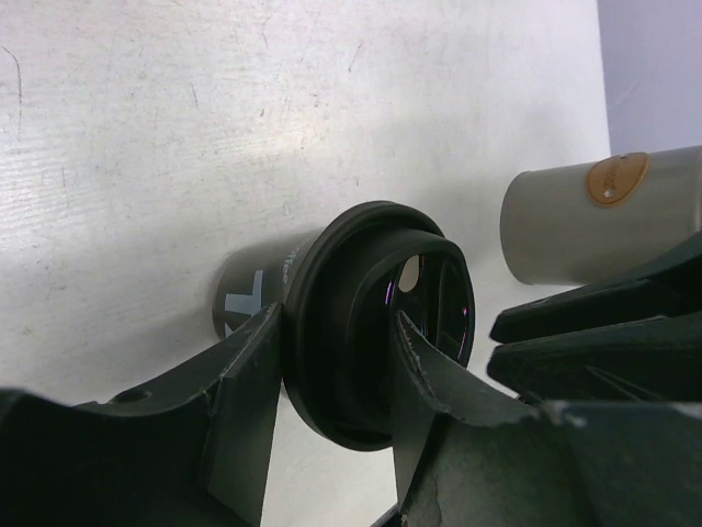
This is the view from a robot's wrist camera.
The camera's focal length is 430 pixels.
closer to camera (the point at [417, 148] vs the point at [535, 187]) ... The point at [417, 148]
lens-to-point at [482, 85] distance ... 34.7 centimeters
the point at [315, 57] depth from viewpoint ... 24.7 centimeters
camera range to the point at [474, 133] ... 34.3 centimeters
